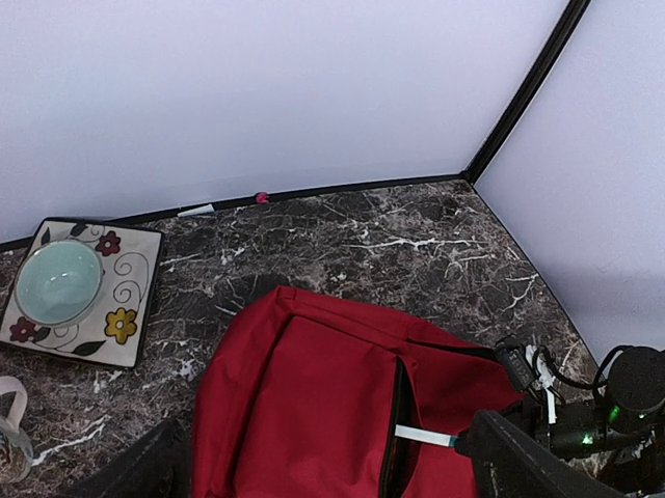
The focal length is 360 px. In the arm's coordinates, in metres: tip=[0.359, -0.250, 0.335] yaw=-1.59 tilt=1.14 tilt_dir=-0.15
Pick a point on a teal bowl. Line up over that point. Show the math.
Teal bowl: pixel (58, 280)
Where the gripper would land: (252, 481)
Error right in the picture ≈ -0.272 m
Error up in the picture ≈ 0.187 m
Picture right, in the arm's axes = (cos(yaw), sin(yaw)) = (cos(-1.59), sin(-1.59)) = (-0.019, -1.000)
Picture up, in the arm's axes = (-sin(yaw), cos(yaw)) = (1.000, -0.019)
Move = error right × picture right + error up × picture up = -0.272 × (-0.019, -1.000) + 0.187 × (1.000, -0.019) = (0.192, 0.268) m
New position = tip + move = (0.359, -0.250) + (0.192, 0.268) = (0.551, 0.018) m
Length of the move = √(0.192² + 0.268²) = 0.330 m
Lined up to begin with (within 0.02 m)? 0.330 ≥ 0.02, so no
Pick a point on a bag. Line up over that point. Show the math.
Bag: pixel (313, 378)
Where the gripper would land: (252, 481)
Error right in the picture ≈ 0.063 m
Error up in the picture ≈ 0.124 m
Picture right, in the arm's axes = (cos(yaw), sin(yaw)) = (cos(-1.59), sin(-1.59)) = (-0.019, -1.000)
Picture up, in the arm's axes = (-sin(yaw), cos(yaw)) = (1.000, -0.019)
Move = error right × picture right + error up × picture up = 0.063 × (-0.019, -1.000) + 0.124 × (1.000, -0.019) = (0.123, -0.065) m
New position = tip + move = (0.359, -0.250) + (0.123, -0.065) = (0.482, -0.315) m
Length of the move = √(0.123² + (-0.065)²) = 0.139 m
Lined up to begin with (within 0.02 m)? 0.139 ≥ 0.02, so no
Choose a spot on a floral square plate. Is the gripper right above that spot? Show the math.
Floral square plate: pixel (107, 337)
Where the gripper would land: (252, 481)
Error right in the picture ≈ -0.192 m
Error up in the picture ≈ 0.142 m
Picture right, in the arm's axes = (cos(yaw), sin(yaw)) = (cos(-1.59), sin(-1.59)) = (-0.019, -1.000)
Picture up, in the arm's axes = (-sin(yaw), cos(yaw)) = (1.000, -0.019)
Move = error right × picture right + error up × picture up = -0.192 × (-0.019, -1.000) + 0.142 × (1.000, -0.019) = (0.146, 0.189) m
New position = tip + move = (0.359, -0.250) + (0.146, 0.189) = (0.505, -0.061) m
Length of the move = √(0.146² + 0.189²) = 0.239 m
Lined up (within 0.02 m)? 0.239 ≥ 0.02, so no
